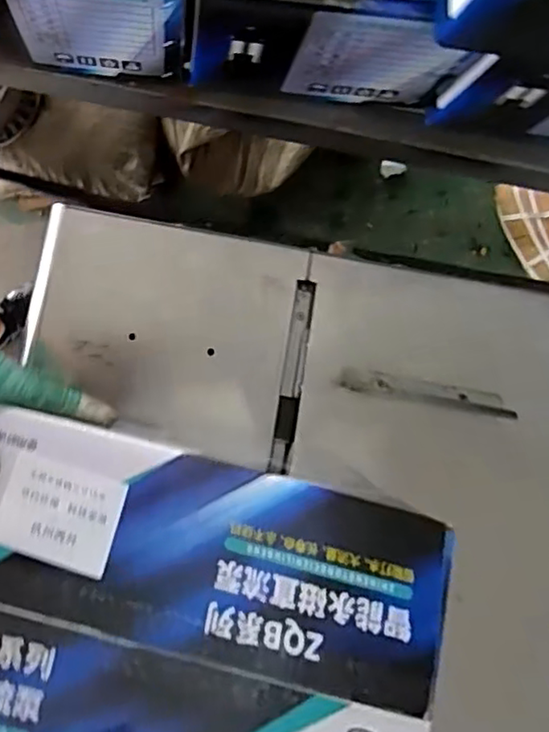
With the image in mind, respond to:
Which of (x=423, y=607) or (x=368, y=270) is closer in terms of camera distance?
(x=423, y=607)

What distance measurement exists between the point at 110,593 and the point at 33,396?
0.14 m

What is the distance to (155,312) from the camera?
2.025 ft

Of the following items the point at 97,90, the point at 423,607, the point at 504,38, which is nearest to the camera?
the point at 504,38

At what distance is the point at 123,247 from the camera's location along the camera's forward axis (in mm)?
603

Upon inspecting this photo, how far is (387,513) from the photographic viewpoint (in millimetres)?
475

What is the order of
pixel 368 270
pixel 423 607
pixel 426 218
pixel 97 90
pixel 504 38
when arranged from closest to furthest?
pixel 504 38
pixel 423 607
pixel 97 90
pixel 368 270
pixel 426 218

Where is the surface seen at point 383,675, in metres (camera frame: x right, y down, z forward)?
(0.061, 0.187, 0.458)

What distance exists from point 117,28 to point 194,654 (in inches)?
18.20

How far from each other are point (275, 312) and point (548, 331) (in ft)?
0.84

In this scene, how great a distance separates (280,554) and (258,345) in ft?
0.77

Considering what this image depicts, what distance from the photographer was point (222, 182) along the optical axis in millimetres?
1291

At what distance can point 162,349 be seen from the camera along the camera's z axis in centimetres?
61.9

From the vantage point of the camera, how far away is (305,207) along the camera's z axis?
1364mm

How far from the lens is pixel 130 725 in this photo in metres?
0.43

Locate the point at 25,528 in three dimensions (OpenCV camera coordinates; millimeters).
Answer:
(-168, 106, 414)

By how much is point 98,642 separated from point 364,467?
299 millimetres

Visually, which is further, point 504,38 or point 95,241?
point 95,241

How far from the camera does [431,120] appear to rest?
60.3 centimetres

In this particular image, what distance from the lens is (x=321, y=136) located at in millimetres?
613

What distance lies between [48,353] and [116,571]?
0.26 metres

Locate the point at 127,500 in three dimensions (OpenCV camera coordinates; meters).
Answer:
(-0.103, 0.088, 0.433)
